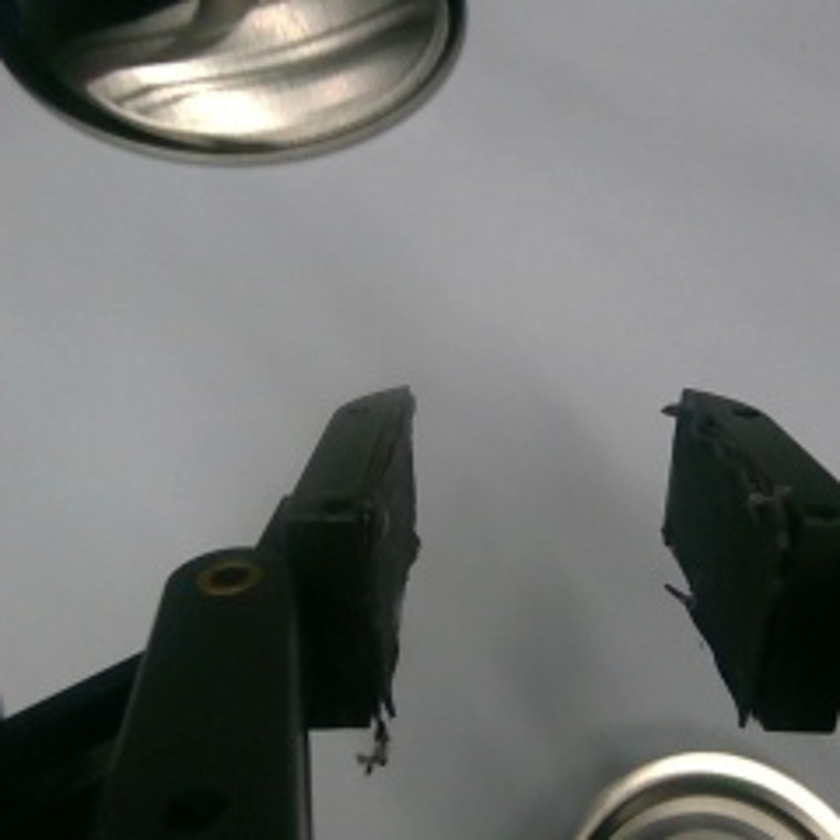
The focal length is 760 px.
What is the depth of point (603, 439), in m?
0.193
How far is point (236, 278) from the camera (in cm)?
19.9
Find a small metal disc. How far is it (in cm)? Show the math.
Position in the image: (204, 78)
Endpoints: (19, 80), (442, 80)
Span in pixels = 442 − 19 = 423 px
Real span ≈ 12.2 cm
Distance = focal length × real span / span in pixels = 760 × 12.2 / 423 = 21.9 cm
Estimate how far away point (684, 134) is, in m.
0.244
